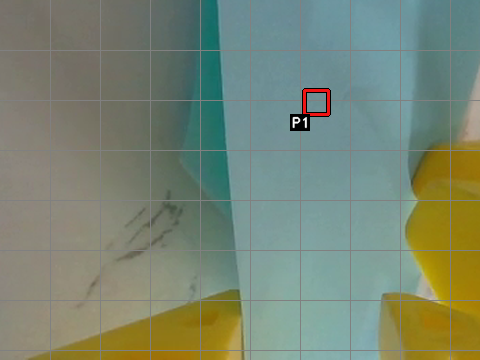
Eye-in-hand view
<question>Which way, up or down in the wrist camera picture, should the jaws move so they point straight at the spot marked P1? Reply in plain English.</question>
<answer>Shift up, then it points at the spot marked P1.</answer>
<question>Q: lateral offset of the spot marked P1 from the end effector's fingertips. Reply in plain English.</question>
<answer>Estimate: 1 mm to the left.</answer>
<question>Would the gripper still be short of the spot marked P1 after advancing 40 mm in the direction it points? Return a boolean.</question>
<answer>false</answer>
